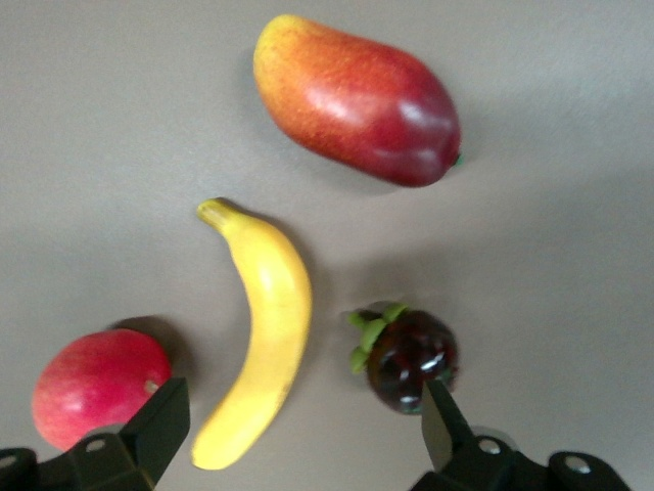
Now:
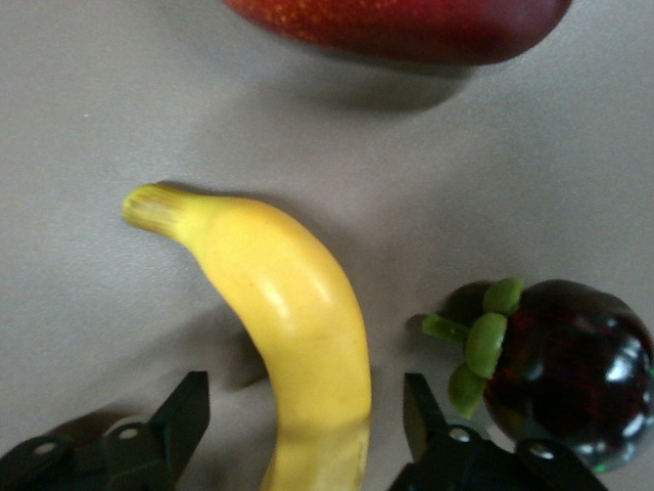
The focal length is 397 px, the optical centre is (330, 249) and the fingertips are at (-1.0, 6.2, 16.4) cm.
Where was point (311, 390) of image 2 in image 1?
[271, 331]
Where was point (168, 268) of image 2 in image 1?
[212, 246]
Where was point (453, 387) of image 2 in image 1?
[351, 354]
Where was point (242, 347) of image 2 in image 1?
[242, 300]
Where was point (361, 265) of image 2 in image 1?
[321, 274]
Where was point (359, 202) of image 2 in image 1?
[327, 238]
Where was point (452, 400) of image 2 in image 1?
[349, 361]
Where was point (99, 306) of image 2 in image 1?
[169, 256]
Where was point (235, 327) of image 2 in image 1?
[240, 288]
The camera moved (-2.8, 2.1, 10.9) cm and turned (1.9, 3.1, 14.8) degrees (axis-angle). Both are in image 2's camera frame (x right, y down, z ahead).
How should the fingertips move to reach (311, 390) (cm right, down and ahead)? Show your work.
Match in image 1: (271, 331)
Lens distortion: small
With the camera's turn undone = (271, 331) rotated by (-1.9, -3.1, -14.8) degrees = (274, 361)
Disparity in x = 274 - 311 = -37 px
Pixels from centre = 274 - 330 = -56 px
Depth = (focal length * move right - pixels from centre * move ahead) / disparity = (397 * (-2.8) - (-56) * 10.9) / (-37) = (-1111.6 - (-610.4)) / (-37) = -501.2 / (-37) = 13.5 cm
Right of the camera = (x - centre x) * depth / focal length = (311 - 330) * 13.5 / 397 = -0.6 cm
Down from the camera = (y - centre y) * depth / focal length = (390 - 249) * 13.5 / 397 = 4.8 cm
Offset = (right, down, depth) - fingertips = (-0.6, 4.8, 13.5) - (-1.0, 6.2, 16.4) = (0.4, -1.4, -2.9) cm
Would the fingertips close on that exact spot? maybe
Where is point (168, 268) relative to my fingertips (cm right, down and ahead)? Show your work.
Match in image 1: (212, 246)
Lens distortion: small
With the camera's turn undone = (212, 246) rotated by (-1.9, -3.1, -14.8) degrees = (193, 293)
Disparity in x = 193 - 168 = 25 px
Pixels from centre = 193 - 330 = -137 px
Depth = (focal length * move right - pixels from centre * move ahead) / disparity = (397 * (-2.8) - (-137) * 10.9) / 25 = (-1111.6 - (-1493.3)) / 25 = 381.7 / 25 = 15.3 cm
Right of the camera = (x - centre x) * depth / focal length = (168 - 330) * 15.3 / 397 = -6.2 cm
Down from the camera = (y - centre y) * depth / focal length = (268 - 249) * 15.3 / 397 = 0.7 cm
Offset = (right, down, depth) - fingertips = (-6.2, 0.7, 15.3) - (-1.0, 6.2, 16.4) = (-5.2, -5.5, -1.1) cm
Would the fingertips close on that exact spot? no
